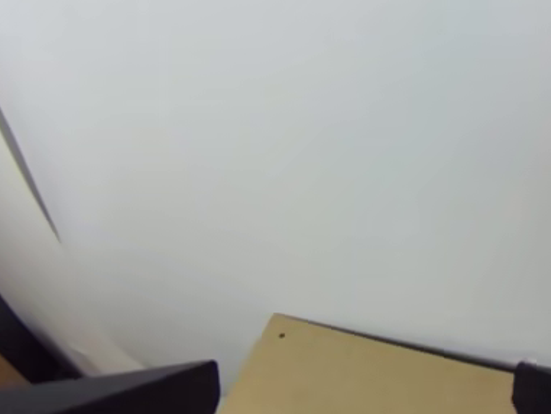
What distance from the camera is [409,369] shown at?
50.8 cm

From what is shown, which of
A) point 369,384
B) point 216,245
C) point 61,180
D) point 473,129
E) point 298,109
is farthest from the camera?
point 61,180

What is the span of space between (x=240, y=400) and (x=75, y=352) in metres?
0.91

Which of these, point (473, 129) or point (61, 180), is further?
point (61, 180)

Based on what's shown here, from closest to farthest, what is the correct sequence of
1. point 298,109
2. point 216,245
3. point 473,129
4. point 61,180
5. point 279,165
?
point 473,129
point 298,109
point 279,165
point 216,245
point 61,180

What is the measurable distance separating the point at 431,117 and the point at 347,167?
9.1 cm

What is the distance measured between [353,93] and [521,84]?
12.4 centimetres

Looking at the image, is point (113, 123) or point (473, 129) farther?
point (113, 123)

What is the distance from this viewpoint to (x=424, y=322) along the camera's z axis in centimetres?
50.8

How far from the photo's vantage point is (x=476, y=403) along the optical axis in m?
0.46

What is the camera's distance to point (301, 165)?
1.443 ft

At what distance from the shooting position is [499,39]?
289 millimetres

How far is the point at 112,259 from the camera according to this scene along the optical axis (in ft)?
2.44

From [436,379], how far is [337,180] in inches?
9.68

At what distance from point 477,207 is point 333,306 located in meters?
0.23

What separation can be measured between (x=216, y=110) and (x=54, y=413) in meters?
0.40

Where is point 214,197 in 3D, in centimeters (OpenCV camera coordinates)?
(-6.4, -1.0, 52.5)

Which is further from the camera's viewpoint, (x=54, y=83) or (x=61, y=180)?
(x=61, y=180)

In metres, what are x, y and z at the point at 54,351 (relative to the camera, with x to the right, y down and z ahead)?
(-0.700, 0.422, 1.397)

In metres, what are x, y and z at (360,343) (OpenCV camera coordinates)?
(0.095, 0.155, 0.547)

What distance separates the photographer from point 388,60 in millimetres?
338

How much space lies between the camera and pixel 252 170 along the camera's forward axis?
472 millimetres

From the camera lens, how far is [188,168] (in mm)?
513
